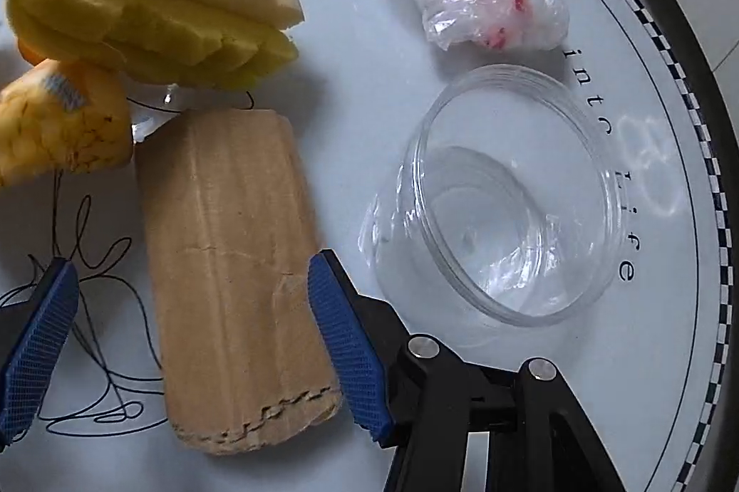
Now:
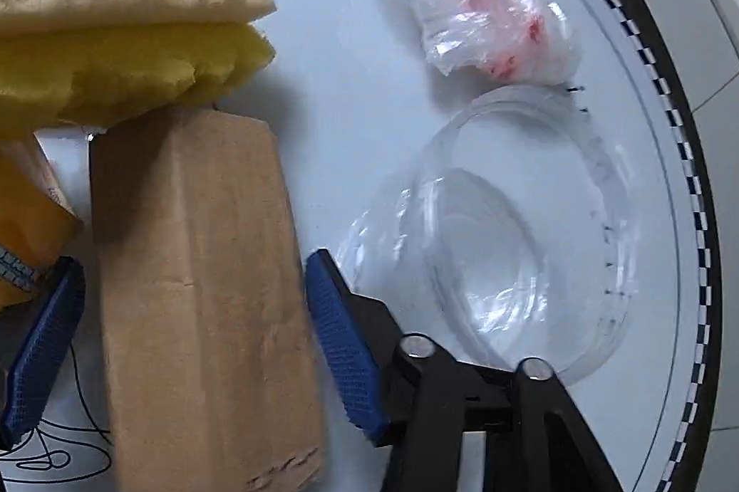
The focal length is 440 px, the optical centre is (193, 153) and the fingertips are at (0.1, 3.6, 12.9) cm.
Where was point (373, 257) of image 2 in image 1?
[387, 232]
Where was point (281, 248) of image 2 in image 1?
[289, 214]
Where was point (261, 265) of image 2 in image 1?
[270, 230]
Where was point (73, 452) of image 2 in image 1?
[146, 402]
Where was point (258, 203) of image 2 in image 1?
[265, 179]
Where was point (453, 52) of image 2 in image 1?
[449, 29]
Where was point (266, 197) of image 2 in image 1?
[273, 174]
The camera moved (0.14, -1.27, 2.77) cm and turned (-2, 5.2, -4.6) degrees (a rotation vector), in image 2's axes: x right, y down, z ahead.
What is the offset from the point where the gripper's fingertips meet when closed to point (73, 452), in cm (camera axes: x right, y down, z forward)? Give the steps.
In image 1: (146, 402)
Lens distortion: too large to triangulate
Estimated depth ≈ 11.3 cm
Right of the camera ≈ -3.8 cm
Down from the camera ≈ 9.6 cm
From the fingertips = (right, down, depth) - fingertips = (-3.8, 9.6, 11.3) - (0.1, 3.6, 12.9) = (-3.9, 6.0, -1.6) cm
Between the fingers? no
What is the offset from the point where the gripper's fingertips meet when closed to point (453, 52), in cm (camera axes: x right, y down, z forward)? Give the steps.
In image 1: (449, 29)
Lens distortion: too large to triangulate
Estimated depth ≈ 14.6 cm
Right of the camera ≈ 10.1 cm
Down from the camera ≈ -3.9 cm
From the fingertips = (right, down, depth) - fingertips = (10.1, -3.9, 14.6) - (0.1, 3.6, 12.9) = (10.0, -7.5, 1.7) cm
Between the fingers? no
